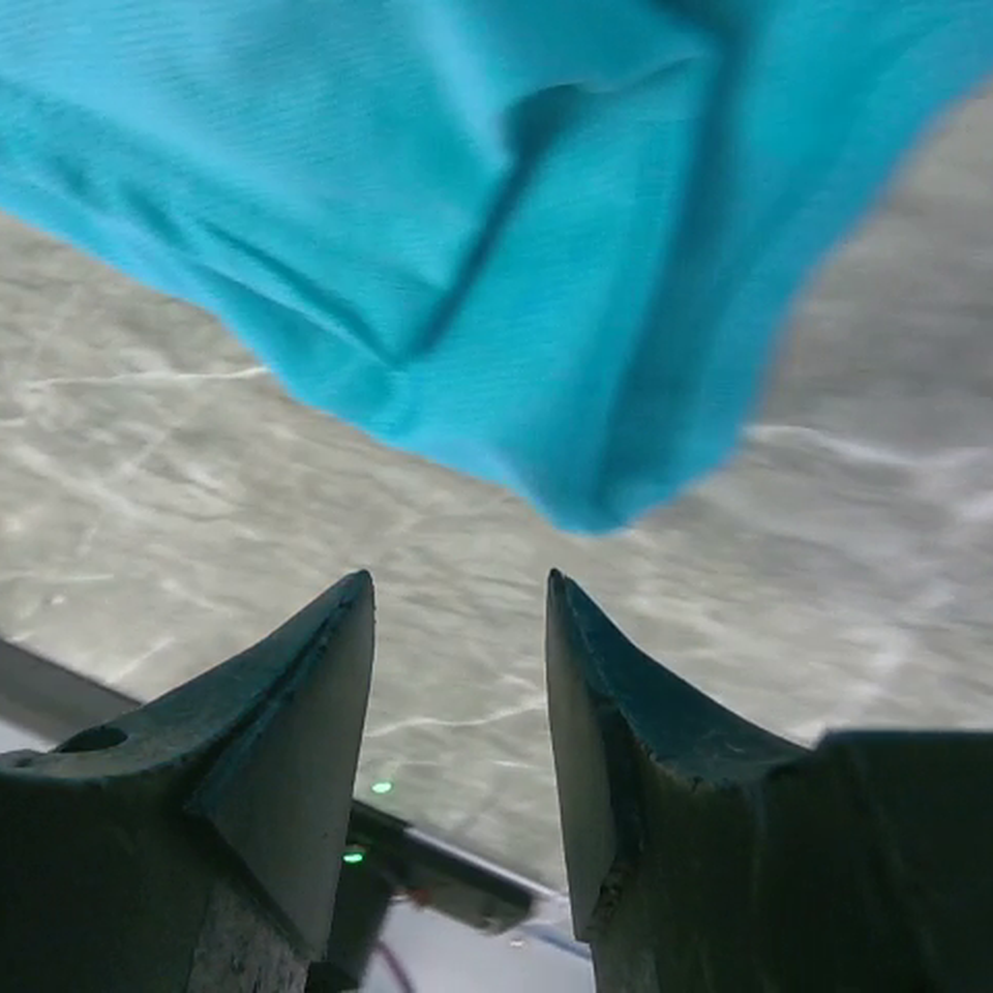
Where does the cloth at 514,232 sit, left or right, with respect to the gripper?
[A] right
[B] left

A

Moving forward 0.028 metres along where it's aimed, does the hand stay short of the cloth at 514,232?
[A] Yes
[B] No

A

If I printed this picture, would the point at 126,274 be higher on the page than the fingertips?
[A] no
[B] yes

B

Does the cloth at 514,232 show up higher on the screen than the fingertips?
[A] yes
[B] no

A

